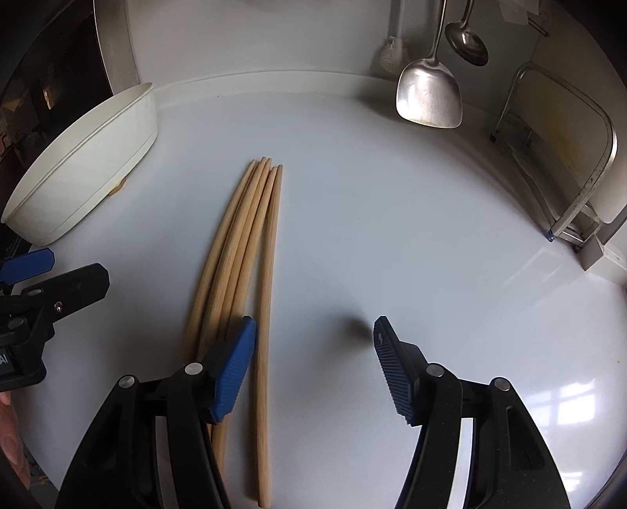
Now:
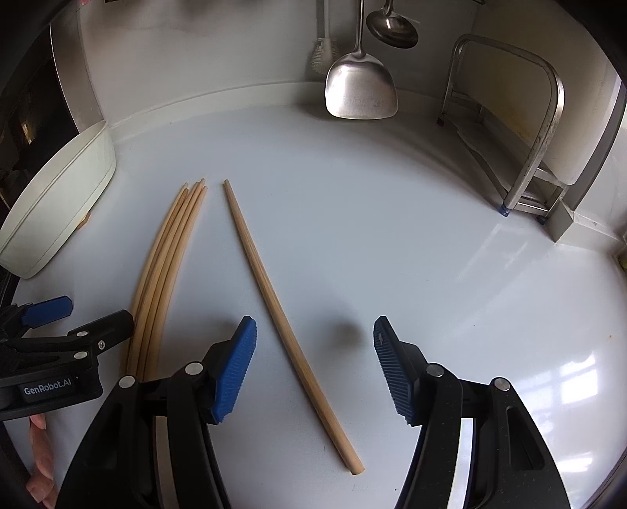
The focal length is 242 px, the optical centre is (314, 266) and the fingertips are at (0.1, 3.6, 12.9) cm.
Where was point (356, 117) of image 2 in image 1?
[424, 122]
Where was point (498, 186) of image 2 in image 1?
[547, 214]
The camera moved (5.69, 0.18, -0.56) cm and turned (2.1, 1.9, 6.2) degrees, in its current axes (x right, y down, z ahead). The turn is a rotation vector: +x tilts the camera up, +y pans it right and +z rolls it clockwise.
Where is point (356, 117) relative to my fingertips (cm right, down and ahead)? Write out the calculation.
In image 1: (424, 122)
Lens distortion: too large to triangulate
Depth: about 26.3 cm
Right of the camera: about 5.4 cm
Down from the camera: about -19.1 cm
From the fingertips = (right, down, depth) - fingertips = (5.4, -19.1, 26.3) - (0.1, 3.6, 12.9) = (5.3, -22.7, 13.4) cm
If I closed now, would that point be between the fingertips? no
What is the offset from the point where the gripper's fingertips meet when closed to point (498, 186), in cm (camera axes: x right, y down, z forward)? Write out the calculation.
In image 1: (547, 214)
Lens distortion: too large to triangulate
Depth: about 18.3 cm
Right of the camera: about 18.8 cm
Down from the camera: about -8.1 cm
From the fingertips = (right, down, depth) - fingertips = (18.8, -8.1, 18.3) - (0.1, 3.6, 12.9) = (18.7, -11.7, 5.4) cm
If I closed now, would that point be between the fingertips? no
